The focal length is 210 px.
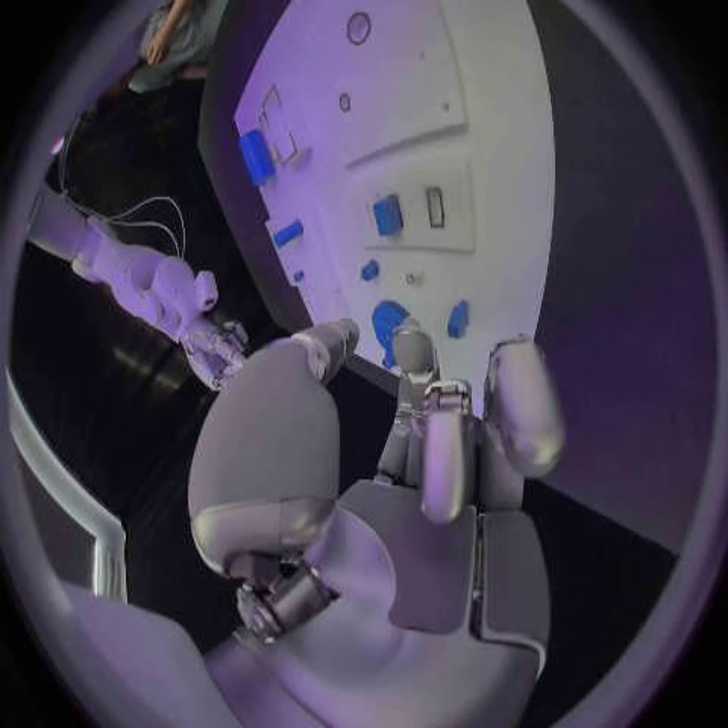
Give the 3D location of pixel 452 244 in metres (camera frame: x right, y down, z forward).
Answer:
(0.064, -0.072, 0.138)

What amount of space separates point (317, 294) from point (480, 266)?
0.935 ft

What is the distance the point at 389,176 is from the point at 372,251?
7.5cm

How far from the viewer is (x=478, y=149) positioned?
90mm

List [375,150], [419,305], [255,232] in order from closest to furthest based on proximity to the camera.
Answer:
[375,150]
[419,305]
[255,232]

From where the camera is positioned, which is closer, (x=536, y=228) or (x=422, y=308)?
(x=536, y=228)

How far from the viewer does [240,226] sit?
0.440 m

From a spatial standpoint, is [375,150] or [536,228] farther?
[375,150]

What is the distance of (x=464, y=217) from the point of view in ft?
0.392

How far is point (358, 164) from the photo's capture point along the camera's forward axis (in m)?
0.151

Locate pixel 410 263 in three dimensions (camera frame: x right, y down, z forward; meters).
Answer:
(0.041, -0.077, 0.185)

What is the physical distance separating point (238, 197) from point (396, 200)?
0.424m

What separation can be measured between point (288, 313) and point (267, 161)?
366mm

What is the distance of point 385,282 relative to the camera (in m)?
0.225

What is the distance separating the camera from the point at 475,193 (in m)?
0.108

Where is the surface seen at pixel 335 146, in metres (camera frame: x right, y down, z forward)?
(-0.030, -0.163, 0.150)

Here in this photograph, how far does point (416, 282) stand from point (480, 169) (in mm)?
106

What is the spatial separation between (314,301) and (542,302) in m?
0.359

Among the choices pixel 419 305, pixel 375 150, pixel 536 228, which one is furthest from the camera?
pixel 419 305

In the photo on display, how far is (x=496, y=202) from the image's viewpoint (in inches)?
4.03

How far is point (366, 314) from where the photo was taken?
290 millimetres

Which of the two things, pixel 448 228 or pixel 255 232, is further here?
pixel 255 232

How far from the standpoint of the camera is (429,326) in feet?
0.708
